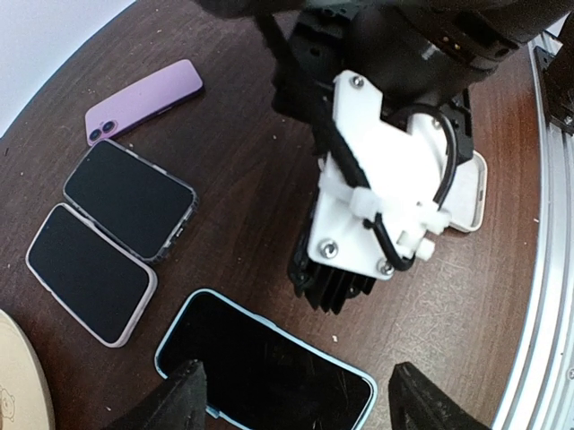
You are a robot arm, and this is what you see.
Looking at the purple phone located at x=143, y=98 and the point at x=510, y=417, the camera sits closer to the point at x=510, y=417.
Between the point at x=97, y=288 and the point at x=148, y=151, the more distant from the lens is the point at x=148, y=151.
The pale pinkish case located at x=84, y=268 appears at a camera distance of 216 mm.
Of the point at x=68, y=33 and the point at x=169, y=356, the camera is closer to the point at x=169, y=356.
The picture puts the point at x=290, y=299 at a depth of 218 mm.
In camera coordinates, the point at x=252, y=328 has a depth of 199 mm.
